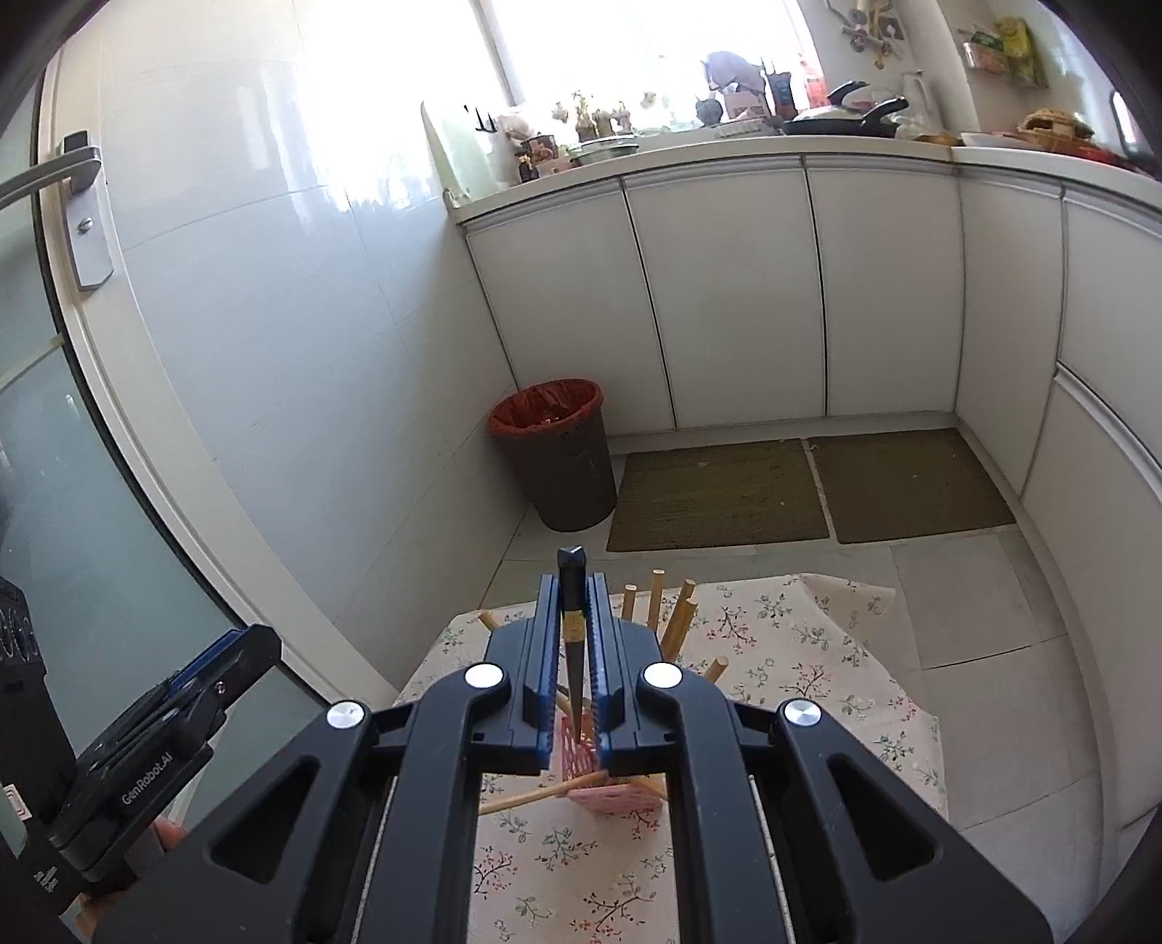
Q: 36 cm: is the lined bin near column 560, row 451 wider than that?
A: no
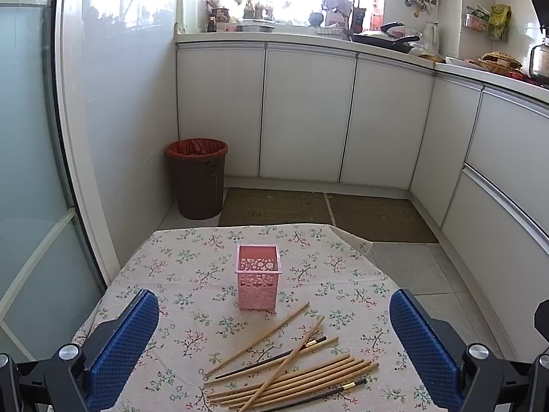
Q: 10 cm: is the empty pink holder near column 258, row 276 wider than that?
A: no
